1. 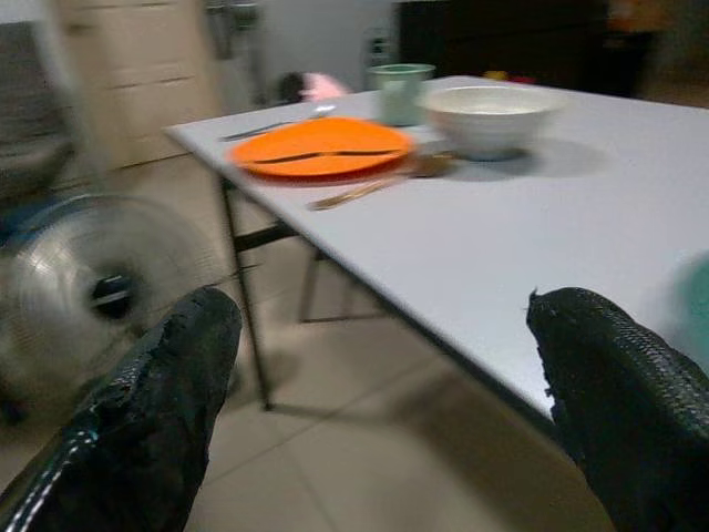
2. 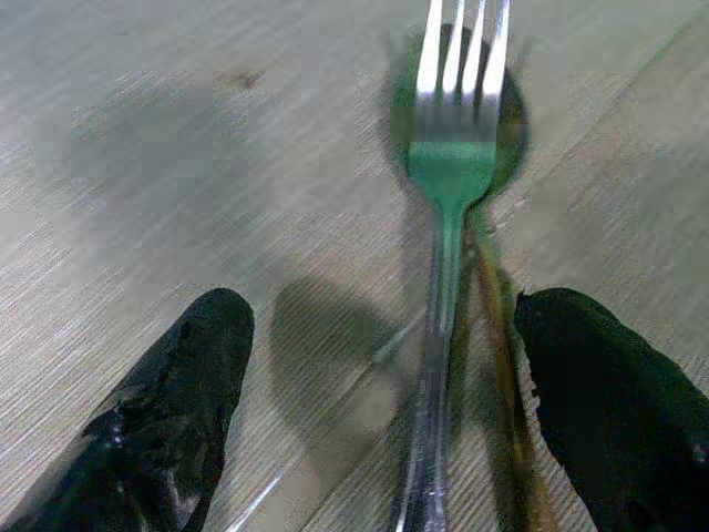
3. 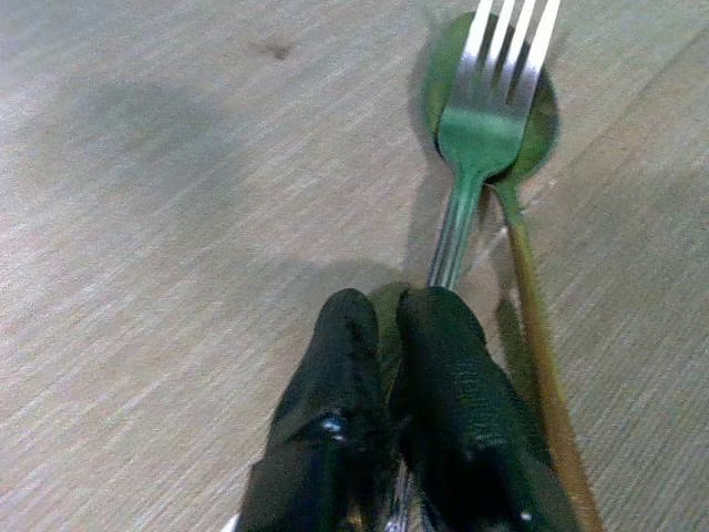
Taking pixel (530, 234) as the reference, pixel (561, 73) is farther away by 0.022 m.
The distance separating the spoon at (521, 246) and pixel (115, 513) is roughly 0.111 m.
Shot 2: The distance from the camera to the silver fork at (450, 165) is 0.124 m.
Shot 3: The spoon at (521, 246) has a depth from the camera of 0.116 m.
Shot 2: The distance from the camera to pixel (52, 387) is 0.112 m.
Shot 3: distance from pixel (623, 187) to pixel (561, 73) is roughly 0.043 m
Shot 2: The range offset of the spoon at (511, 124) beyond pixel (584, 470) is 0.055 m.
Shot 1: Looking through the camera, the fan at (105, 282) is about 0.935 m away.
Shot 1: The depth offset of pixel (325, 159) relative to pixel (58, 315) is -0.377 m.
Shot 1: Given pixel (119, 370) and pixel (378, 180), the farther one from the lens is pixel (378, 180).
